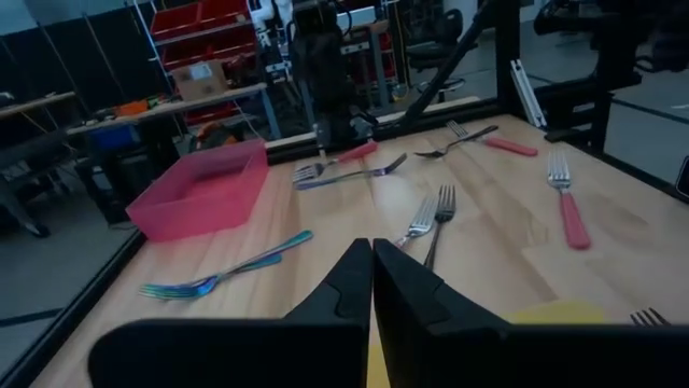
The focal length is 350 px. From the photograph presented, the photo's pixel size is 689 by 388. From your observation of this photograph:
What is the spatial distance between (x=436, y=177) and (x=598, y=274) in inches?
10.87

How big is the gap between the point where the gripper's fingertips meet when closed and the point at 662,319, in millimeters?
299

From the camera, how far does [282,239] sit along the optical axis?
497 mm

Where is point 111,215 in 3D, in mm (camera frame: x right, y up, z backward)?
(-1898, -142, -2786)

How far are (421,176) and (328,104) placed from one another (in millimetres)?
269

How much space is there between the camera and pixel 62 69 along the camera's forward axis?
3.666 metres

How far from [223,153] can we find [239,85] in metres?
2.206

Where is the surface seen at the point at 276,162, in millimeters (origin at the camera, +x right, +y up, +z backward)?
(-157, 78, -775)

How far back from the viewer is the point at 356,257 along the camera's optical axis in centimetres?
8.9

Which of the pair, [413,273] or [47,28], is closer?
[413,273]

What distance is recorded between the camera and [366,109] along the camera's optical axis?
760mm

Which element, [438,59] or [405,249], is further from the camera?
[438,59]

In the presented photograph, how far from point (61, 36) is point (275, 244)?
4.602 meters

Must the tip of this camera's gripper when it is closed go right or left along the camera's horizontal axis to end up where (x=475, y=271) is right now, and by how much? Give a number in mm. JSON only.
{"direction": "right", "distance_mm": 124}

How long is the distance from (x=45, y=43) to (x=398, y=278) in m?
5.008

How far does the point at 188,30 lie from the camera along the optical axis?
3.445 m

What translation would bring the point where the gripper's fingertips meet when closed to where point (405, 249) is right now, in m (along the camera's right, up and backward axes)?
(0.060, -0.043, -0.309)

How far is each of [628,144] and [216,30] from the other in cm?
358.2

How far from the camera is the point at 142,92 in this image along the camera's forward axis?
3774 mm

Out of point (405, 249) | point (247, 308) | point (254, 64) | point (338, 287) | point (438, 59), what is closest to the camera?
point (338, 287)

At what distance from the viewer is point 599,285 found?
314 millimetres

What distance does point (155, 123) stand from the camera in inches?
112.23

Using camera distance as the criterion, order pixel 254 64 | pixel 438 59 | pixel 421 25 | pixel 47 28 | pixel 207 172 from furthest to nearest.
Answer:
1. pixel 421 25
2. pixel 47 28
3. pixel 438 59
4. pixel 254 64
5. pixel 207 172

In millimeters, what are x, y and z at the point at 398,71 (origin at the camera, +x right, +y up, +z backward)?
(563, 1358, -3761)

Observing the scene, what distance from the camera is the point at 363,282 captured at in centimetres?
7.3

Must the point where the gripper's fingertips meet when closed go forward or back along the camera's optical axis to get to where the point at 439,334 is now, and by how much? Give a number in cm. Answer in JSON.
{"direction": "back", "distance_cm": 5.4}
